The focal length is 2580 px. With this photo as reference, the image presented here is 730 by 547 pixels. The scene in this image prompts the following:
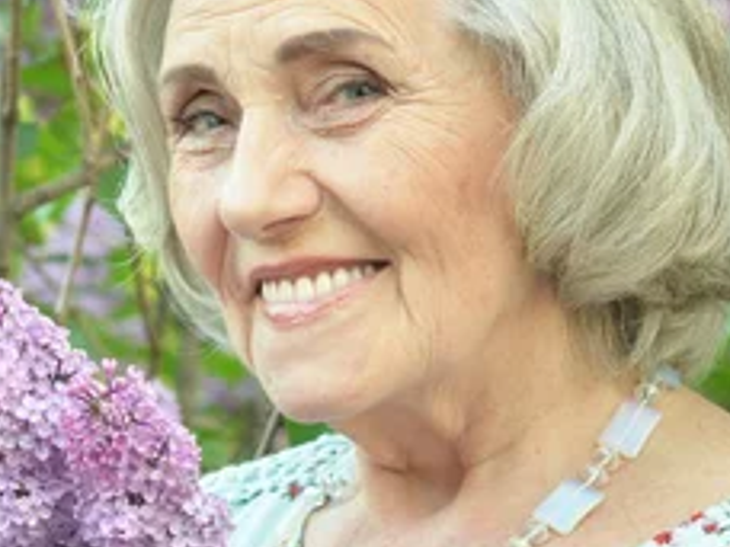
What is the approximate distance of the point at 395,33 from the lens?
2.11 metres

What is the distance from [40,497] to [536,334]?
0.67 m

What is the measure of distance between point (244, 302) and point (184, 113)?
189 millimetres

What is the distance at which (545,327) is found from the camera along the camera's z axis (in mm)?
2268

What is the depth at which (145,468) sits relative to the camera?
1706 mm

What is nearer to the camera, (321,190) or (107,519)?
(107,519)

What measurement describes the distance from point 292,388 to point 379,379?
73 millimetres

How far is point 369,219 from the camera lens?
2.09 m

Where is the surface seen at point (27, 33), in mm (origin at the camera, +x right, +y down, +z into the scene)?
(-441, -314, 3370)

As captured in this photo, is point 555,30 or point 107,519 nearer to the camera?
point 107,519

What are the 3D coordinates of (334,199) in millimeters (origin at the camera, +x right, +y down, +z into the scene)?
(-25, -60, 2106)

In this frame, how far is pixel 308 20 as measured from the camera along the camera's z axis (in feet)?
6.91

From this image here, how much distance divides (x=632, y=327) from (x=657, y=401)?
8 centimetres

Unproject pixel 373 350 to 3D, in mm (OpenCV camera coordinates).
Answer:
(6, 63, 2109)

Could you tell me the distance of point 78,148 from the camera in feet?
11.6

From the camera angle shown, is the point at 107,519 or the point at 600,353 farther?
the point at 600,353

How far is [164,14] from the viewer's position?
2373 mm

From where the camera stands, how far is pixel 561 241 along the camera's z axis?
2176mm

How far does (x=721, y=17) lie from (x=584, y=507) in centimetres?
45

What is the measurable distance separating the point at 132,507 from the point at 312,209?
0.46 metres

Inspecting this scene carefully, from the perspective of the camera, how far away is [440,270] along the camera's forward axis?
6.99 feet
